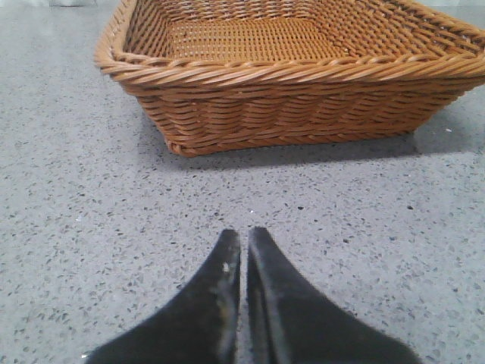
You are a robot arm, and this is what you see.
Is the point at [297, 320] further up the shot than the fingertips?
no
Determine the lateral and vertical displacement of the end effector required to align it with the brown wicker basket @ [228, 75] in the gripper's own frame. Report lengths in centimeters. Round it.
left: 1 and up: 5
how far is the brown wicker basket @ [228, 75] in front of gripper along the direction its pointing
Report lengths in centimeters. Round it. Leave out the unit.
9
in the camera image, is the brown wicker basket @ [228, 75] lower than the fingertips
no
